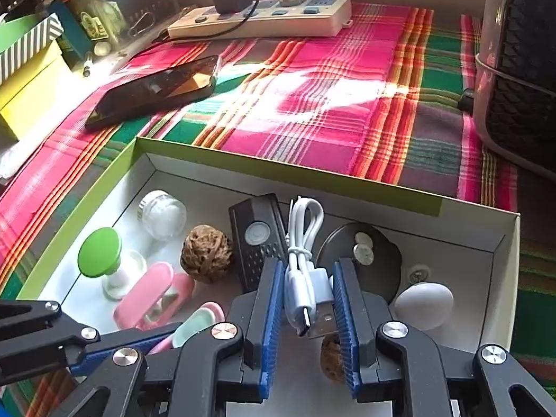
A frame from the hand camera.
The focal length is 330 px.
Which side of the phone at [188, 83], left or right from the camera's view, is nearer to the power strip for a hand to reach in? -> Right.
If this image were displayed normally, would the phone show up on the right or left half? -> Left.
When painting this scene from back to front, would the power strip be painted before the brown ball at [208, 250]? -> Yes.
If the arm is centered on the brown ball and needs to be centered on the power strip, does it move left or right in the camera view? -> Right.
If an editor dragged the two together until they overlapped, respecting occlusion by depth, which of the power strip or the brown ball would stay fully visible? -> The brown ball.
